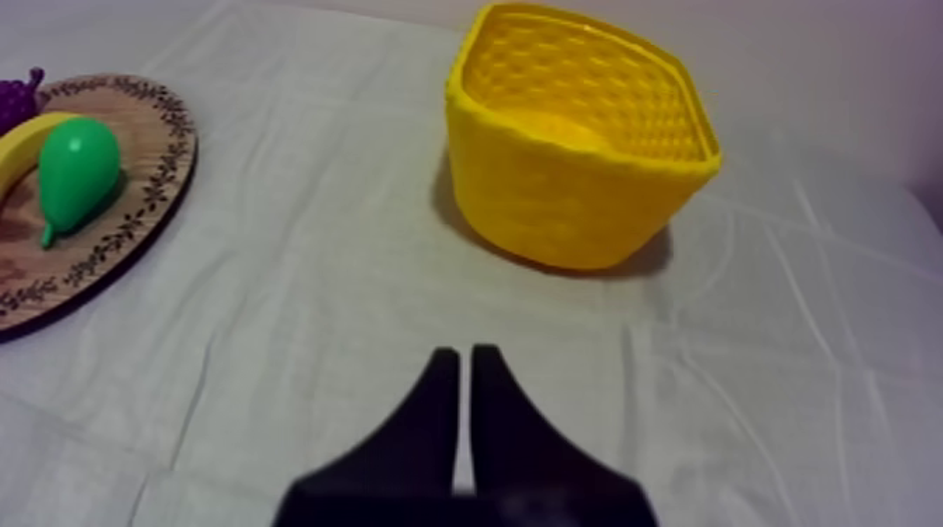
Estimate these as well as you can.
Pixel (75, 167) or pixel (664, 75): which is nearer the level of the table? pixel (75, 167)
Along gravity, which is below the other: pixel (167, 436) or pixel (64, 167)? pixel (167, 436)
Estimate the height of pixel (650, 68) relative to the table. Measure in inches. 3 in
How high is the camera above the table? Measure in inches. 10 in
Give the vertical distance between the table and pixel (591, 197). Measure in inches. 3 in
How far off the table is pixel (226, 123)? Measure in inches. 0 in
